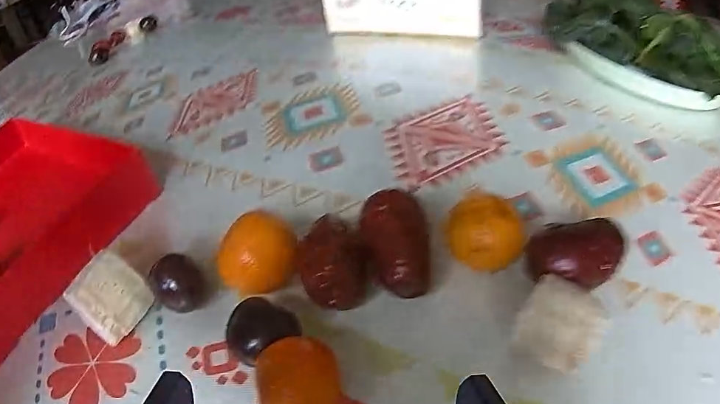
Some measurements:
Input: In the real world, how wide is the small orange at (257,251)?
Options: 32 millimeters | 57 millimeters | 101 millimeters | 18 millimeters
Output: 32 millimeters
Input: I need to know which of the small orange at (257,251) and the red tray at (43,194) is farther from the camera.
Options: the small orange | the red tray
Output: the red tray
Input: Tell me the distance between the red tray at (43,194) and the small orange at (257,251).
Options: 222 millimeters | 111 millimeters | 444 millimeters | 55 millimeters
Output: 222 millimeters
